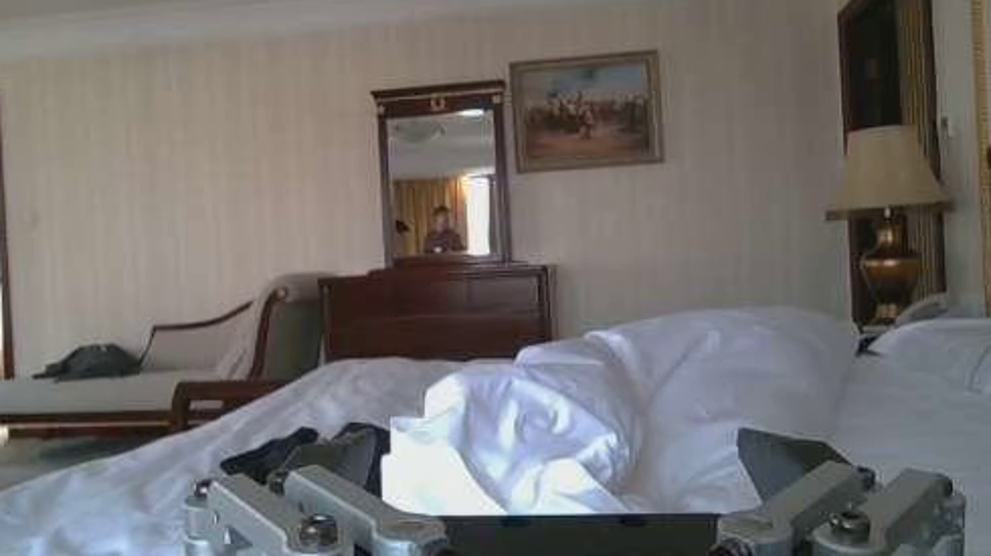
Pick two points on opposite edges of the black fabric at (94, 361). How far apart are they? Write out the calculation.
Physical size ≈ 48.7 cm
Edge pixels: (46, 365), (137, 358)
Apparent size = √((137 − 46)² + (365 − 358)²) = 91 px
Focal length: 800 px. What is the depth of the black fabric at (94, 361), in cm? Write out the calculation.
Depth = focal length × physical size / apparent size = 800 × 48.7 / 91 = 428.1 cm
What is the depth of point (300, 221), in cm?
449.6
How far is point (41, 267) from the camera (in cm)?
467.9
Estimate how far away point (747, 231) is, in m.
4.200
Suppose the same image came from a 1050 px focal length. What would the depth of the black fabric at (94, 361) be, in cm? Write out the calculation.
Depth = focal length × physical size / apparent size = 1050 × 48.7 / 91 = 561.9 cm
